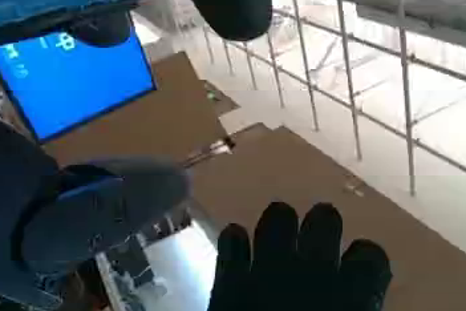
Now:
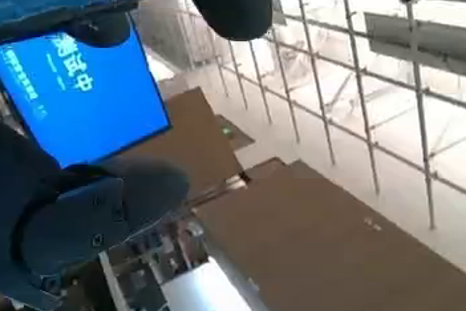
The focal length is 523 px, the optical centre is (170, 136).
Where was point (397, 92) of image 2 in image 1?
[383, 58]
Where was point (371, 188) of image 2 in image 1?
[353, 153]
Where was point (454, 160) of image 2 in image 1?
[436, 127]
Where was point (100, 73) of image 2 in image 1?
hidden
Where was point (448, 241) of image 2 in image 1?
[426, 206]
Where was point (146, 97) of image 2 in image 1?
[131, 61]
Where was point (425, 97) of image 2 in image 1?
[410, 64]
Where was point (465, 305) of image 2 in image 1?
[441, 268]
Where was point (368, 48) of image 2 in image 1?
[355, 13]
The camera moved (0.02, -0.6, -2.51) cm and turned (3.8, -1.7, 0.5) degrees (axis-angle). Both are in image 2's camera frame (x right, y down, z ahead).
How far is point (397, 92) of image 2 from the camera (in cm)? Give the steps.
In image 1: (383, 58)
Lens distortion: small
With the camera's turn undone = (383, 58) rotated by (-3.8, 1.7, -0.5) degrees = (399, 90)
Parallax in x = 399 - 397 = 2 px, too small to triangulate
Estimated depth: about 346.3 cm
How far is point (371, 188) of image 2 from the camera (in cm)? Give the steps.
In image 1: (353, 153)
Lens distortion: small
With the camera's turn undone = (353, 153) rotated by (-3.8, 1.7, -0.5) degrees = (372, 187)
Parallax in x = 372 - 371 = 1 px, too small to triangulate
Estimated depth: about 363.3 cm
